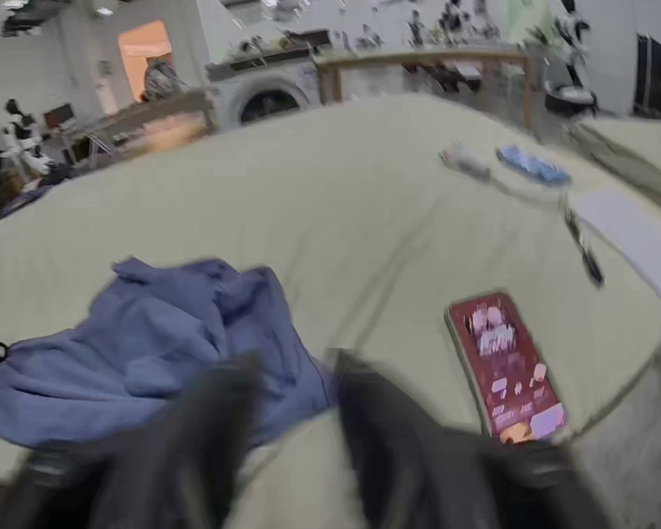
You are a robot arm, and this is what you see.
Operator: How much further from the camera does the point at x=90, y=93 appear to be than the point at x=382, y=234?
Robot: 3.358 m
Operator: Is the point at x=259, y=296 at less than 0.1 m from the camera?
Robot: no
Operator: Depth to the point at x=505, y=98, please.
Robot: 3.176 m
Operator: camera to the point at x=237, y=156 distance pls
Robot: 0.715 m
